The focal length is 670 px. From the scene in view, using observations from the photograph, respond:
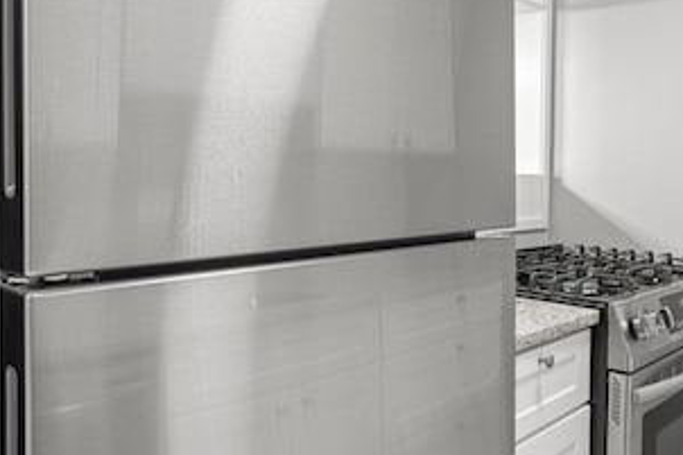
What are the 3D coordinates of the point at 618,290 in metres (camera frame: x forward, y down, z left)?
(1.79, 0.18, -0.77)

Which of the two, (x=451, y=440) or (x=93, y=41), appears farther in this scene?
(x=451, y=440)

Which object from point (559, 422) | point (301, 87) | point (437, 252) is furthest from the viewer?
point (559, 422)

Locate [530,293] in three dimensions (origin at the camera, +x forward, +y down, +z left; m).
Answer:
(1.88, 0.19, -0.54)

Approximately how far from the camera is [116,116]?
2.39 ft

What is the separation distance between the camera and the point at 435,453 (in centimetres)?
108

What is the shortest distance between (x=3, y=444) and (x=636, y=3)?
244 cm

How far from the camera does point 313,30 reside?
0.87 meters

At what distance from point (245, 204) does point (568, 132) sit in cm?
213

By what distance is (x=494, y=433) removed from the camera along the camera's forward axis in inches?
46.8

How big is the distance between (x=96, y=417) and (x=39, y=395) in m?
0.06

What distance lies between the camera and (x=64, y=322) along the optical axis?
2.35ft

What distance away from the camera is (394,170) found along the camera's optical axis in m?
0.98

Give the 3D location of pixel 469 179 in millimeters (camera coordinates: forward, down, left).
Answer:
(1098, -79, -215)

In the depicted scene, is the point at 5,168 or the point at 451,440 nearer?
the point at 5,168

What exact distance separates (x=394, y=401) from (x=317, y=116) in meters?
0.43

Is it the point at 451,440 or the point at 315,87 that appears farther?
the point at 451,440

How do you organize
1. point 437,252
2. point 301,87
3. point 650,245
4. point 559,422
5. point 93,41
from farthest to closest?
point 650,245 > point 559,422 > point 437,252 > point 301,87 > point 93,41

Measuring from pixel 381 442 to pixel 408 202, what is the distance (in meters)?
0.34

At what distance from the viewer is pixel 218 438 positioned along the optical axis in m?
0.82

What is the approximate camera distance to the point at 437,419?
1.08 m

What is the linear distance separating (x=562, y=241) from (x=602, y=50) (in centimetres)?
81

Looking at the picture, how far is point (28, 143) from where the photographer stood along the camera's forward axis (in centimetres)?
69
